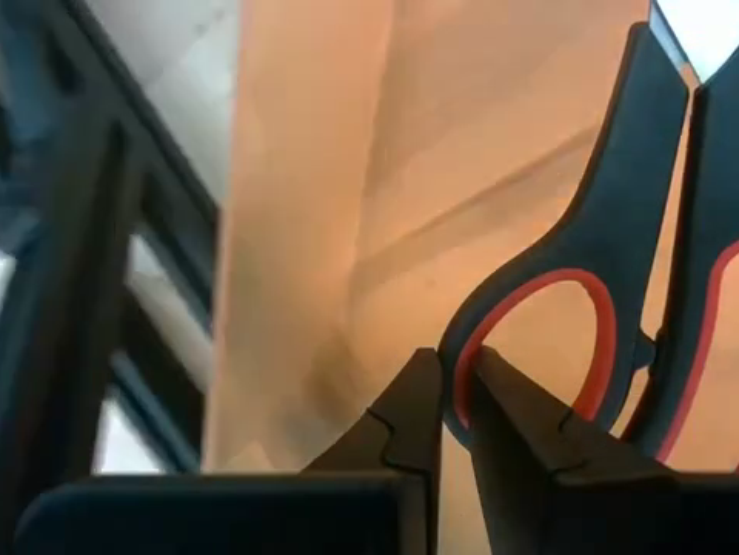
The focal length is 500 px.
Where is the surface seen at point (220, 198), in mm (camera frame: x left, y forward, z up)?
(53, 186, 29)

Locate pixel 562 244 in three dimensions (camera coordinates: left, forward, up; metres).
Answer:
(-0.035, 0.086, 0.006)

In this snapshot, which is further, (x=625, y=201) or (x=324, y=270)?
(x=324, y=270)

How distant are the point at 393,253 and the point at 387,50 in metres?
0.065

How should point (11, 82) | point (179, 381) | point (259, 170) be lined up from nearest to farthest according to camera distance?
1. point (259, 170)
2. point (11, 82)
3. point (179, 381)

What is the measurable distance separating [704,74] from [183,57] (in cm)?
15.9

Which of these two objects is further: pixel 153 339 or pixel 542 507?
pixel 153 339

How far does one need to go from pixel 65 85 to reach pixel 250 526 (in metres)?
0.169

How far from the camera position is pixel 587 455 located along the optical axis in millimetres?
59

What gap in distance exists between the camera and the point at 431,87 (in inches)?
6.04

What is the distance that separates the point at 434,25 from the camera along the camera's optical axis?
5.82 inches

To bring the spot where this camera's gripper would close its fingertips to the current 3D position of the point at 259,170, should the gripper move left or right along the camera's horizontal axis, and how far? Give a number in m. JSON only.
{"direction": "left", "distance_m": 0.047}

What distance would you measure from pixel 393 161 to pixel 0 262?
18.3 cm

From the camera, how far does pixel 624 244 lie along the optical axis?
86mm

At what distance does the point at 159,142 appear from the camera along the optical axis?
17.6 centimetres

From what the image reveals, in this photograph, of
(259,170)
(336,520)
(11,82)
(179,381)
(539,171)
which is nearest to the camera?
(336,520)

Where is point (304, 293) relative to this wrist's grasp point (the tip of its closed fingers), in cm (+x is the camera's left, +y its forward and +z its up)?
(4.0, 5.2, 1.5)

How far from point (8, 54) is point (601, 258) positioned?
0.193 meters

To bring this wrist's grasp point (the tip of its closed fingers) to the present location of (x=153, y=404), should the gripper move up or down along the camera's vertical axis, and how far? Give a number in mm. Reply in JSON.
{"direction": "down", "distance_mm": 28}

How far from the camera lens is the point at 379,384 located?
0.188m

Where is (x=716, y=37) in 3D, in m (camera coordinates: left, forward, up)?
(-0.060, 0.081, 0.042)

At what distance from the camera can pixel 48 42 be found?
6.46 inches

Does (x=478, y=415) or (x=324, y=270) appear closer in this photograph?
(x=478, y=415)

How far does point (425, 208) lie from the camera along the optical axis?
0.543ft

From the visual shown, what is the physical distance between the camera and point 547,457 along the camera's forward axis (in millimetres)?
60

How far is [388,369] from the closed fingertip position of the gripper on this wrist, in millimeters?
79
